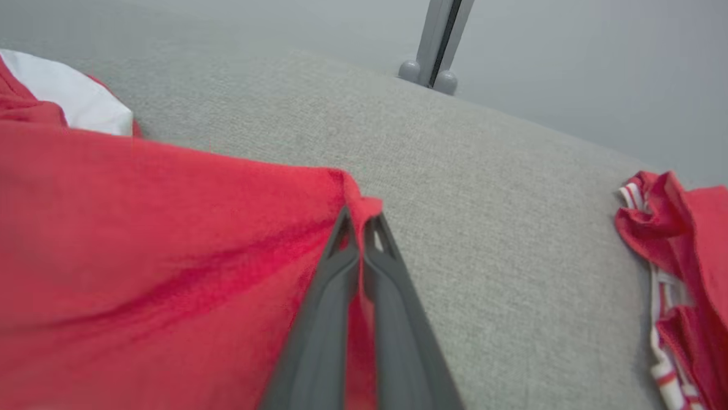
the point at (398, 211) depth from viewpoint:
0.18m.
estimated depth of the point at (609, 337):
0.15m.
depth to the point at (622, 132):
0.47m.
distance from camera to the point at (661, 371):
0.13m.
